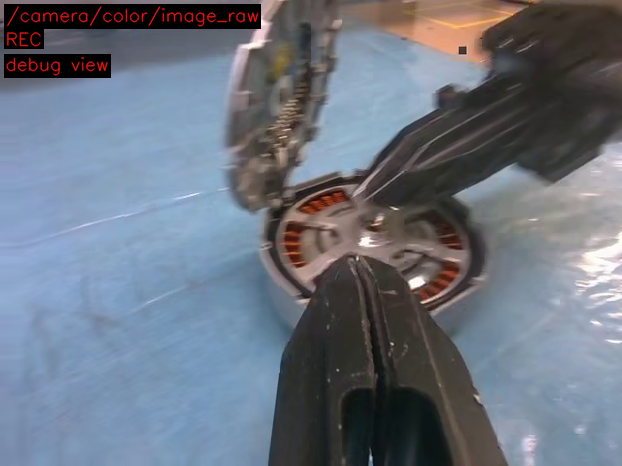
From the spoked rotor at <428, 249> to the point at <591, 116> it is 0.072 m.
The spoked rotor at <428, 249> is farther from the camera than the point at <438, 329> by 0.082 m.
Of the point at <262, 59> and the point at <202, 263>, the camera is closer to the point at <262, 59>.
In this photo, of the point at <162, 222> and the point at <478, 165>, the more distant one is the point at <162, 222>.
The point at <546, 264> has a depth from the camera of 0.194 m.
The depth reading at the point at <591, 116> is 0.130 m.
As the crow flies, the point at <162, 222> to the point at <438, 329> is 0.179 m.
